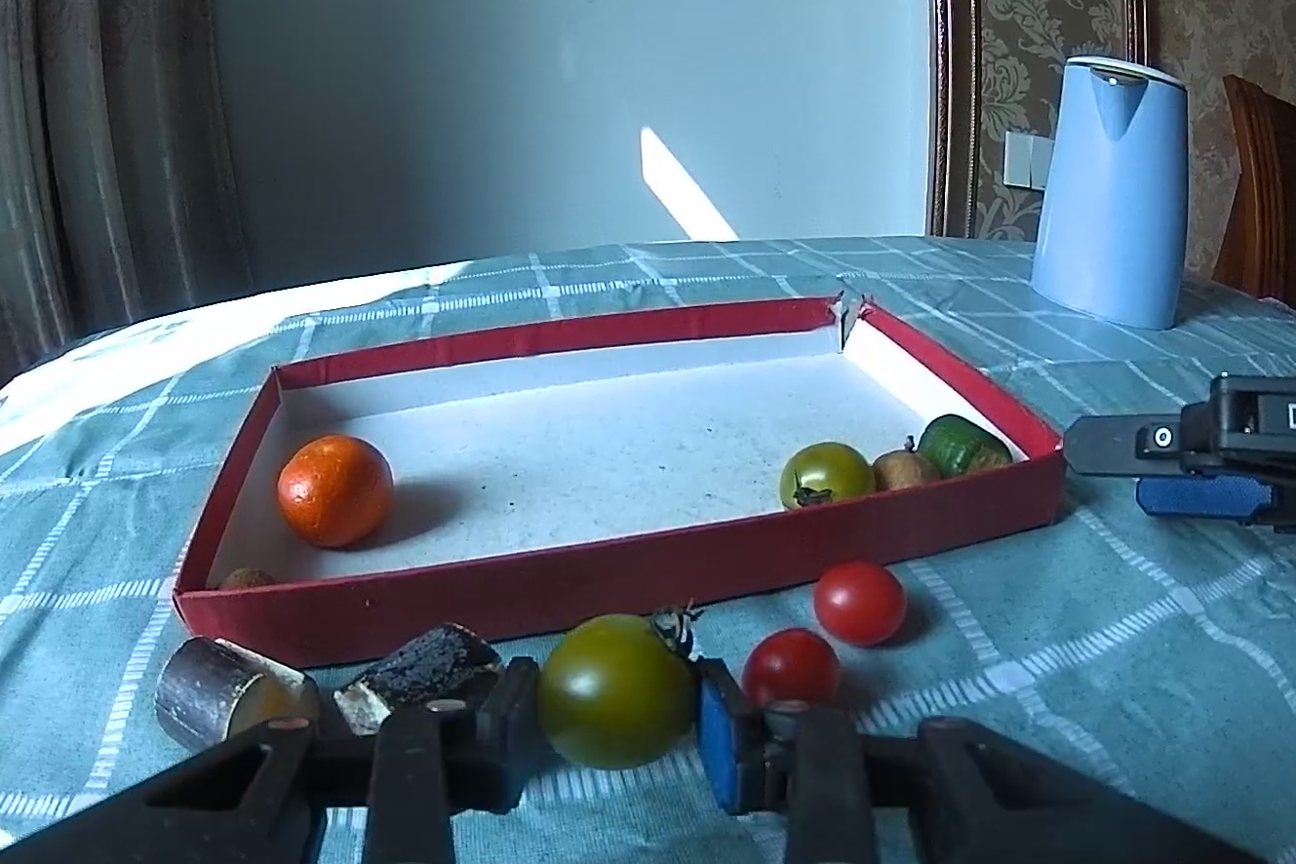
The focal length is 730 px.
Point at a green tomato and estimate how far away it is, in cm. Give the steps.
Location: (618, 705)
Edges: (617, 614), (617, 769)
Span in the image = 769 - 614 = 155 px
Physical span ≈ 3.0 cm
Depth = focal length × physical span / span in the image = 730 × 3.0 / 155 = 14.1 cm
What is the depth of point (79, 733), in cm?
17.1
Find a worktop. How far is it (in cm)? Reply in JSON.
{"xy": [1130, 661], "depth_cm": 18.3}
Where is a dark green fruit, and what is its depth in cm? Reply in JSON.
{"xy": [964, 447], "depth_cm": 25.5}
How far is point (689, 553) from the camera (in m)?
0.207
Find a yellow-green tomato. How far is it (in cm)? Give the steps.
Location: (828, 476)
Edges: (779, 480), (869, 465)
Span in the image = √((869 - 779)² + (480 - 465)²) = 91 px
Physical span ≈ 3.2 cm
Depth = focal length × physical span / span in the image = 730 × 3.2 / 91 = 25.7 cm
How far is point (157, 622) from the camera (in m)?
0.218
